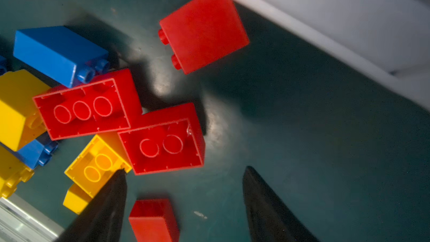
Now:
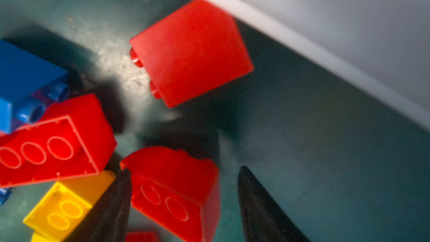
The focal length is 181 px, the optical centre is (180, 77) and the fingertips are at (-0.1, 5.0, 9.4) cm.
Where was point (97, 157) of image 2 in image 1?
[129, 115]
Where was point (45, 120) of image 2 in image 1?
[96, 81]
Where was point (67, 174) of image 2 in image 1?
[105, 129]
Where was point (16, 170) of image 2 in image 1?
[66, 125]
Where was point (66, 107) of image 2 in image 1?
[108, 75]
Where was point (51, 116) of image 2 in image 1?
[100, 79]
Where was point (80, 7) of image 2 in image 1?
[122, 2]
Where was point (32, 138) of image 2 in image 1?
[82, 97]
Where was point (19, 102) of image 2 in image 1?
[80, 65]
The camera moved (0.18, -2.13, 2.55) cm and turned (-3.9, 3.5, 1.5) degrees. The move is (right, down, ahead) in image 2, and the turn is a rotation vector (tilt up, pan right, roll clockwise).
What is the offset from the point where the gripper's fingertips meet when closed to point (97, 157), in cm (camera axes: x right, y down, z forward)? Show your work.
In image 1: (129, 115)
Lens distortion: small
Corrected for the turn = (129, 115) rotated by (3.9, -3.5, -1.5) degrees = (118, 104)
Shift in y = 104 - 157 = -53 px
Pixels from centre = 104 - 77 = 27 px
Depth = (focal length × move down - pixels from centre × move ahead) / shift = (181 × (-2.13) - 27 × 2.55) / (-53) = (-385.53 - 68.85) / (-53) = -454.38 / (-53) = 8.6 cm
Right of the camera ≈ -3.9 cm
Down from the camera ≈ 3.6 cm
Offset = (right, down, depth) - fingertips = (-3.9, 3.6, 8.6) - (-0.1, 5.0, 9.4) = (-3.8, -1.4, -0.8) cm
If I closed now, would that point be between the fingertips? maybe
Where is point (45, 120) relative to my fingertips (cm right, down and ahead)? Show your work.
In image 1: (96, 81)
Lens distortion: small
Corrected for the turn = (96, 81) rotated by (3.9, -3.5, -1.5) degrees = (82, 71)
Shift in y = 71 - 120 = -49 px
Pixels from centre = 71 - 77 = -6 px
Depth = (focal length × move down - pixels from centre × move ahead) / shift = (181 × (-2.13) - (-6) × 2.55) / (-49) = (-385.53 - (-15.3)) / (-49) = -370.23 / (-49) = 7.6 cm
Right of the camera = (x - centre x) × depth / focal length = (45 - 180) × 7.6 / 181 = -5.7 cm
Down from the camera = (y - centre y) × depth / focal length = (120 - 77) × 7.6 / 181 = 1.8 cm
Offset = (right, down, depth) - fingertips = (-5.7, 1.8, 7.6) - (-0.1, 5.0, 9.4) = (-5.6, -3.2, -1.8) cm
If I closed now, would that point be between the fingertips? no
